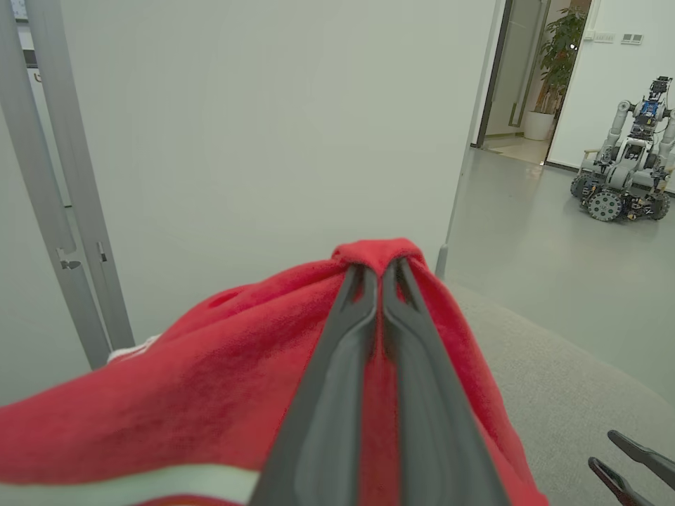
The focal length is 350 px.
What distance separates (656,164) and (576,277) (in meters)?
1.368

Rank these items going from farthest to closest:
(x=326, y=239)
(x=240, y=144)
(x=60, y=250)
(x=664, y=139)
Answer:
1. (x=664, y=139)
2. (x=326, y=239)
3. (x=240, y=144)
4. (x=60, y=250)

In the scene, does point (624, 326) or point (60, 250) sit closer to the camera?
point (60, 250)

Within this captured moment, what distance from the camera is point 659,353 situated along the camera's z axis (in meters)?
1.161

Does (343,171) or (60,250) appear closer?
(60,250)

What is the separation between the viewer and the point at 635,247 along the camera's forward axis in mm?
1893

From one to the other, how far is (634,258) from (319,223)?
6.457 feet

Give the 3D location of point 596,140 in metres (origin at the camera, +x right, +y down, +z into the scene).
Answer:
(2.407, -1.051, 2.929)

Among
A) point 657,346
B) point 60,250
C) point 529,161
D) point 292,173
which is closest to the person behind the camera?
point 60,250

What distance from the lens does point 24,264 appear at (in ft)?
1.672

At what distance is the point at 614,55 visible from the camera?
2636 millimetres

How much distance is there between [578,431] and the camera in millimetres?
440

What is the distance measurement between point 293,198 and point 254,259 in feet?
0.507

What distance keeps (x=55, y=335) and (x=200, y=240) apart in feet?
0.868

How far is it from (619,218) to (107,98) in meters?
2.860

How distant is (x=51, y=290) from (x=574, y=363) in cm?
84.9

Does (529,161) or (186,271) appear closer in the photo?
(186,271)

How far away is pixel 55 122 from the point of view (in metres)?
0.460

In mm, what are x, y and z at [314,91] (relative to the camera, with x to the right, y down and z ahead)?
(-44, -316, 664)

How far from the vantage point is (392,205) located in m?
0.959

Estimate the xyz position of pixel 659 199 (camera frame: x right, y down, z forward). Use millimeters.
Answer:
(2258, -375, 2158)

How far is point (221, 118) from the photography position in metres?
0.583

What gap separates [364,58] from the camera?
69.9cm
